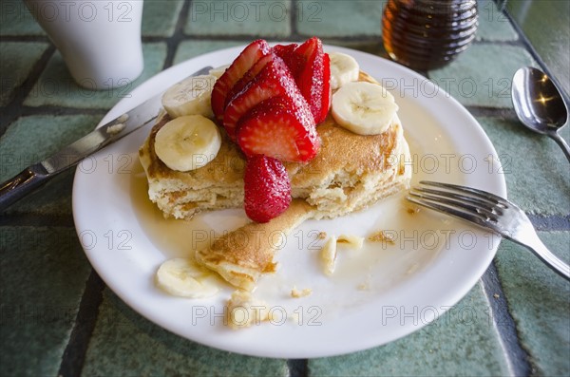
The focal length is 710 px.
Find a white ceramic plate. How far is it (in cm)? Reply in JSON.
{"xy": [358, 278], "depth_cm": 39.9}
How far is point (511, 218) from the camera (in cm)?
39.9
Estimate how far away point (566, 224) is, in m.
0.432
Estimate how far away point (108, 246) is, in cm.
39.3
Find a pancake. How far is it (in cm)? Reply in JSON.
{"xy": [310, 184], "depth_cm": 42.8}
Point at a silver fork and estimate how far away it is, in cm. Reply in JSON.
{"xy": [486, 216], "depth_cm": 39.9}
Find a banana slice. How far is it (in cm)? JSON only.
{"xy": [364, 107], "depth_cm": 43.9}
